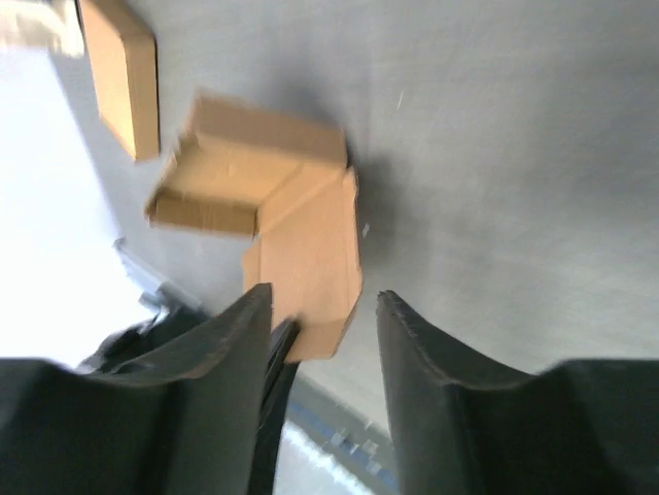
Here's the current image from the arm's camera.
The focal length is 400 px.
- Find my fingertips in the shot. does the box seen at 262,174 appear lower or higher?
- In the shot, the box seen at 262,174 appears higher than the fingertips.
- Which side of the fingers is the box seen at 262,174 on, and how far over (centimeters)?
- For the box seen at 262,174: 4.5 centimeters left.
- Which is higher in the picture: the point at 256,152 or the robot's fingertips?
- The point at 256,152 is higher in the picture.
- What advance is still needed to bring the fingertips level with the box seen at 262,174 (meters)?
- The box seen at 262,174: 0.132 meters.
